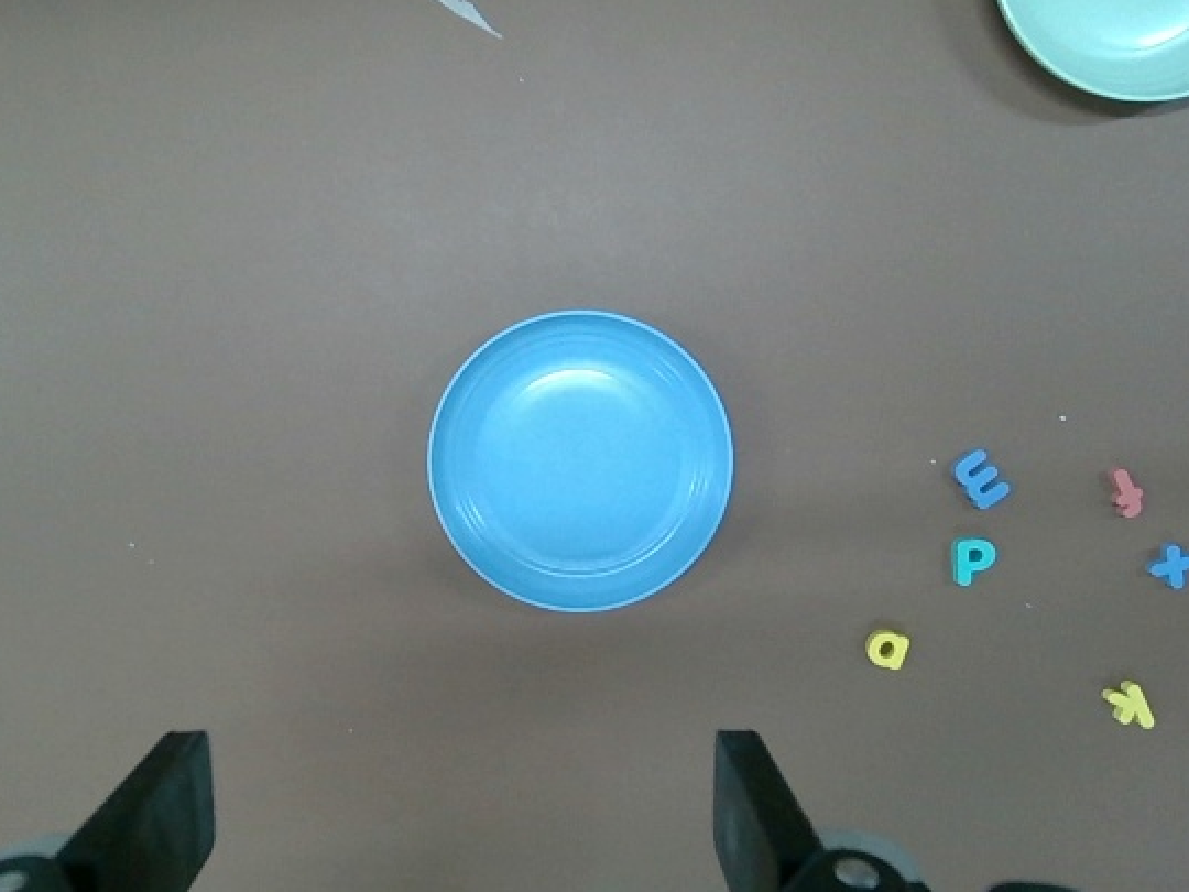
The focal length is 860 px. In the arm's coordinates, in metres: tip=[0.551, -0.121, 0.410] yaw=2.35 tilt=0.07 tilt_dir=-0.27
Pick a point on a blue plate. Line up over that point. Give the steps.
Blue plate: at (582, 461)
Spot straight below the gripper: (541, 445)
Gap right in the picture ≈ 0.027 m
Gap up in the picture ≈ -0.011 m
Picture right, in the arm's axes = (cos(yaw), sin(yaw)) = (cos(2.35), sin(2.35)) = (-0.703, 0.711)
Picture up, in the arm's axes = (-sin(yaw), cos(yaw)) = (-0.711, -0.703)
Move = gap right * picture right + gap up * picture up = 0.027 * (-0.703, 0.711) + (-0.011) * (-0.711, -0.703) = (-0.011, 0.027) m
Goal = tip + move = (0.551, -0.121) + (-0.011, 0.027) = (0.540, -0.094) m
Length of the move = sqrt((-0.011)^2 + 0.027^2) = 0.029 m
Lined up before the move (within 0.02 m)? 0.029 >= 0.02, so no
